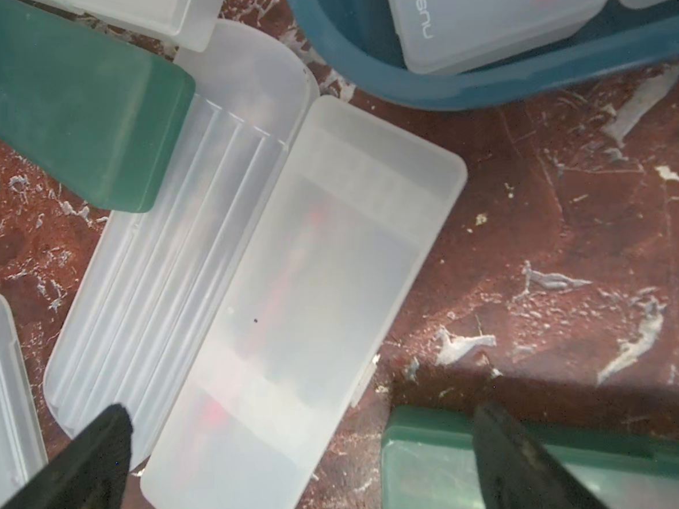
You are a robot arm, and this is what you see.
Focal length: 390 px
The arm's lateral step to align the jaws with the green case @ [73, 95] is 11 cm left.
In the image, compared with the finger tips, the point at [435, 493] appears lower.
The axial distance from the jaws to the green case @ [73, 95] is 12 cm.
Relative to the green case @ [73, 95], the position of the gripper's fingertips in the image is lower.
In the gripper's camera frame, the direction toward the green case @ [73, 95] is up.
